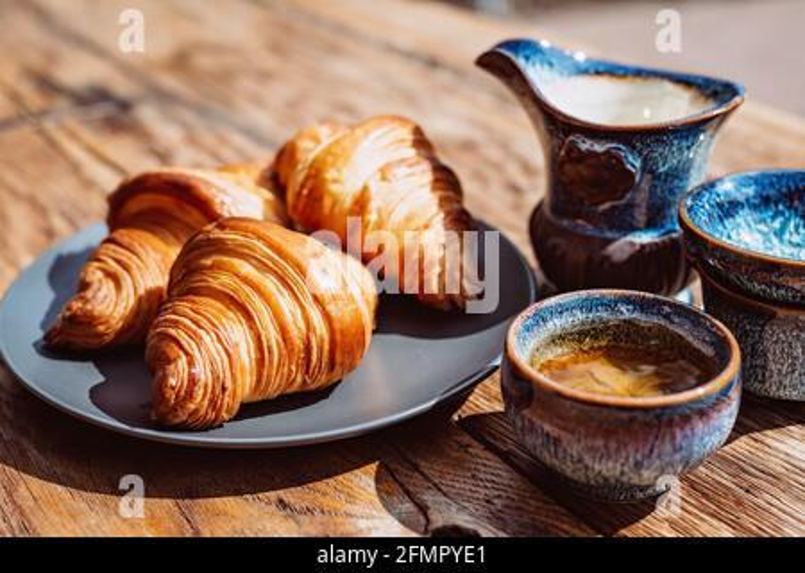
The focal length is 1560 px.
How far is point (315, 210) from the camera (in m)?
0.64
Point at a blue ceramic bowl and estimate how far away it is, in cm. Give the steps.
Position in the image: (619, 421)
Opposite edges: (501, 376), (736, 414)
Size in pixels = sqrt((736 - 501)^2 + (414 - 376)^2) = 238 px
Actual size: about 7.9 cm
Depth = focal length * actual size / size in pixels = 1560 * 7.9 / 238 = 51.8 cm
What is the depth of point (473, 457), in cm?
56.7
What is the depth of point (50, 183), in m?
0.82
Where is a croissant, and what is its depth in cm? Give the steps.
Position in the image: (151, 249)
Opposite edges: (54, 346), (233, 167)
Size in pixels = sqrt((233 - 54)^2 + (346 - 167)^2) = 253 px
Actual size: about 10.3 cm
Depth = focal length * actual size / size in pixels = 1560 * 10.3 / 253 = 63.5 cm
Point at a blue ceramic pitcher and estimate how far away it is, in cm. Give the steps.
Position in the image: (612, 162)
Opposite edges: (587, 58), (641, 287)
Size in pixels = sqrt((641 - 587)^2 + (287 - 58)^2) = 235 px
Actual size: about 9.5 cm
Depth = focal length * actual size / size in pixels = 1560 * 9.5 / 235 = 63.1 cm
